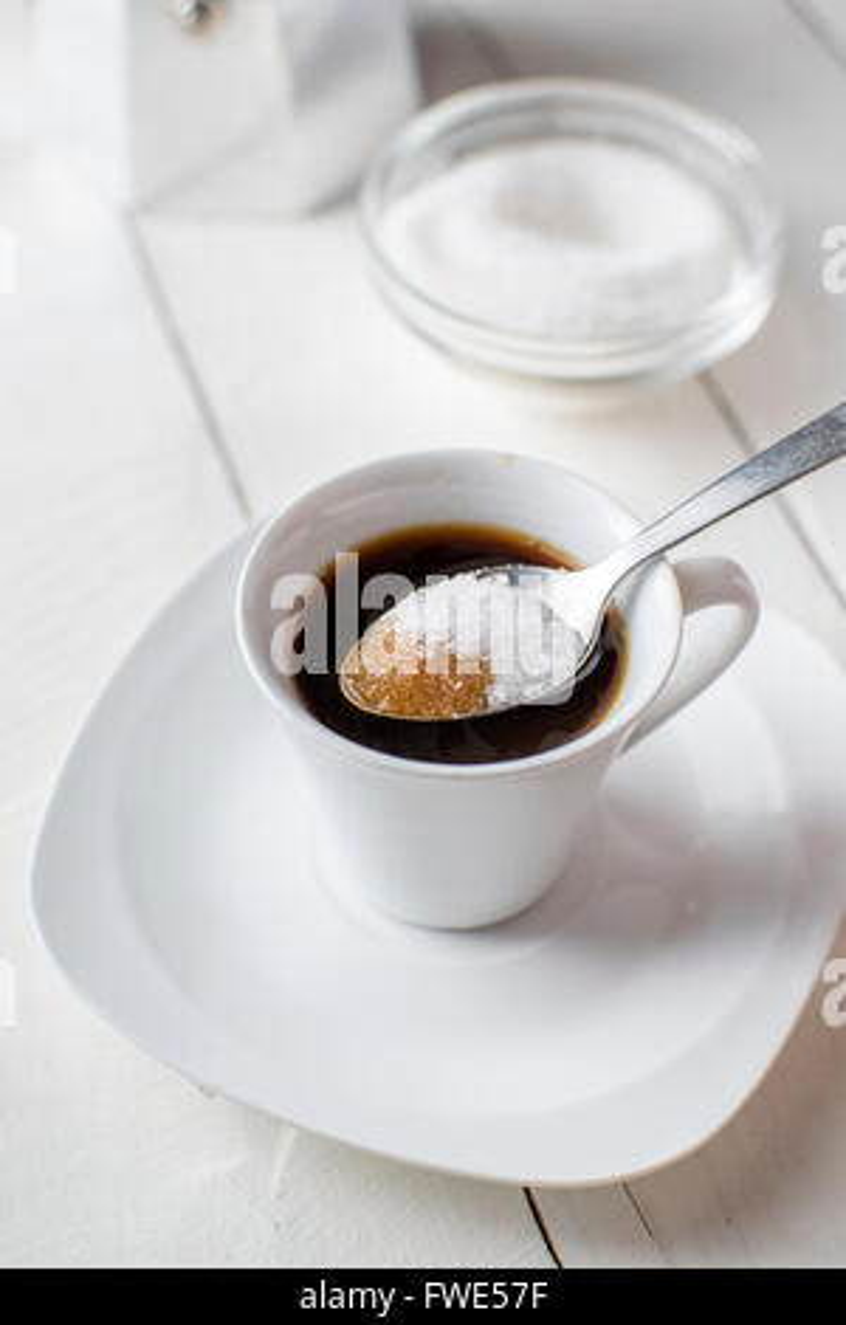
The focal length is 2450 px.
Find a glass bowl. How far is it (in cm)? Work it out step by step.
Position in the image: (607, 125)
Opposite edges: (365, 184), (779, 266)
Apparent size = √((779 − 365)² + (266 − 184)²) = 422 px
Actual size ≈ 8.7 cm
Distance = focal length × actual size / apparent size = 2450 × 8.7 / 422 = 50.5 cm
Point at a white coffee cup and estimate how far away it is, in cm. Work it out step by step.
Position in the image: (509, 802)
Opposite edges: (390, 914), (559, 469)
Apparent size = √((559 − 390)² + (914 − 469)²) = 476 px
Actual size ≈ 7.2 cm
Distance = focal length × actual size / apparent size = 2450 × 7.2 / 476 = 37.1 cm
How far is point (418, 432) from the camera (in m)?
0.480
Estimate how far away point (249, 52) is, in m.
0.493
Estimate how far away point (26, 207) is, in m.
0.519
